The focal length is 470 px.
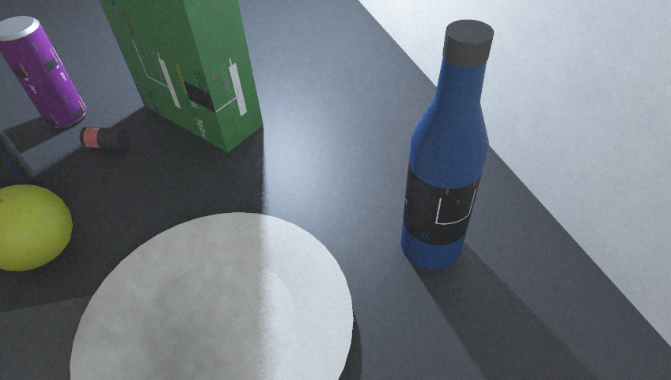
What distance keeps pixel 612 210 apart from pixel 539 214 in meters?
0.087

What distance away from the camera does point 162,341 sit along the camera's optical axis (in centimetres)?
40.5

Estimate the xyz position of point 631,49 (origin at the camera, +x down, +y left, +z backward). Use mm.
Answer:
(-103, -217, -343)

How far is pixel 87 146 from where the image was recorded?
580 millimetres

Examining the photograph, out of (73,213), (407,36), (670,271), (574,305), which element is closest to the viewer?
(670,271)

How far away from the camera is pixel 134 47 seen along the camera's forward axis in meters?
0.552

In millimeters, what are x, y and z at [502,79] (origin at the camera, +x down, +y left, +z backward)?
(-118, -179, -498)

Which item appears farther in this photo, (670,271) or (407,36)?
(407,36)

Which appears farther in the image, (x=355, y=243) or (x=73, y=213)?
(x=73, y=213)

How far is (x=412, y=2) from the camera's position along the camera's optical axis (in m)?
0.639

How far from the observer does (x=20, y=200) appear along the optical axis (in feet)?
1.407

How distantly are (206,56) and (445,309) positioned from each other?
342mm

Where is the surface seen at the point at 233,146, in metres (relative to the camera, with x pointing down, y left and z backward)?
(-0.054, 0.126, -0.573)

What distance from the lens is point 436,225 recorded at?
39.8 centimetres

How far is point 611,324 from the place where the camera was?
40.3 cm

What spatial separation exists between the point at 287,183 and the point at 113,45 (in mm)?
443

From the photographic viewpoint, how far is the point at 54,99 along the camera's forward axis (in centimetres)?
58.5

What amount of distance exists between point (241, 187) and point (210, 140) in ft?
0.297

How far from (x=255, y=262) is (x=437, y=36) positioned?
0.370 m

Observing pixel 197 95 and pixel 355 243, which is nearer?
pixel 355 243

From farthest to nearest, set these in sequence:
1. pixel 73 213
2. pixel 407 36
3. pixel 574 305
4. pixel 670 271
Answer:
pixel 407 36, pixel 73 213, pixel 574 305, pixel 670 271

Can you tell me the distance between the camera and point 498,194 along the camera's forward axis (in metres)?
0.508

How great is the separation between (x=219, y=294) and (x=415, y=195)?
0.202 meters
